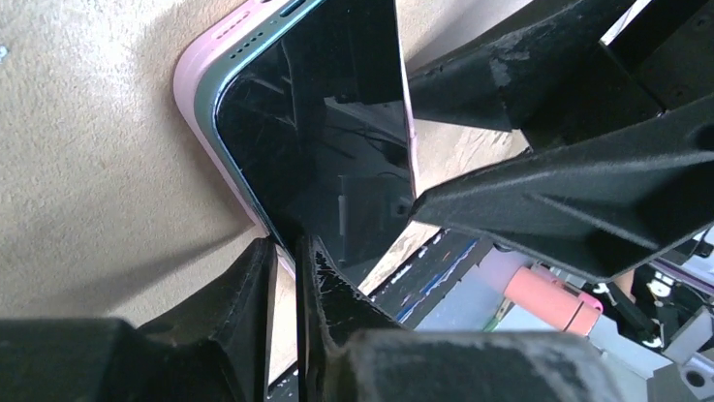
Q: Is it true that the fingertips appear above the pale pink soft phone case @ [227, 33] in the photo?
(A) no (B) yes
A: A
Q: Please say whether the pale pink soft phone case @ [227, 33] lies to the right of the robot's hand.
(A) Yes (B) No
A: B
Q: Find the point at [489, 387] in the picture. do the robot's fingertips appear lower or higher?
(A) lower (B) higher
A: B
